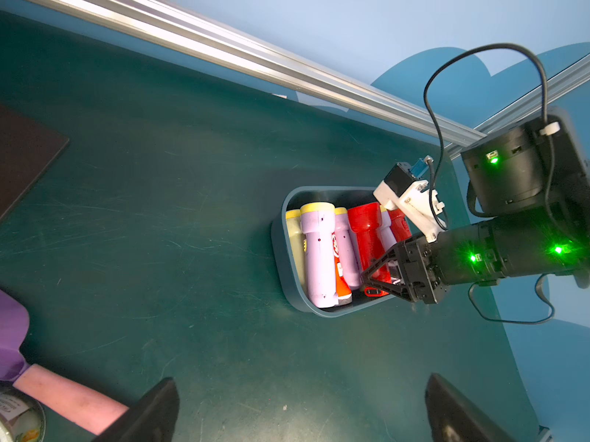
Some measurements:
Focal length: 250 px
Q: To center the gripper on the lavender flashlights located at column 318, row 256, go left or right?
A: right
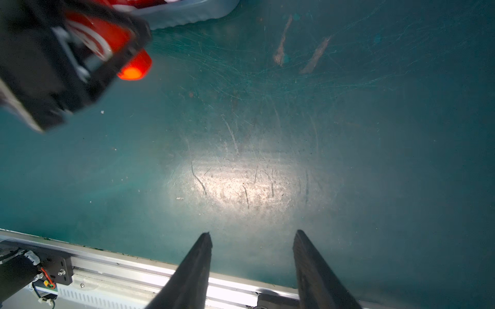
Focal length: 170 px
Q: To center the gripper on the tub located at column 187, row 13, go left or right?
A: left
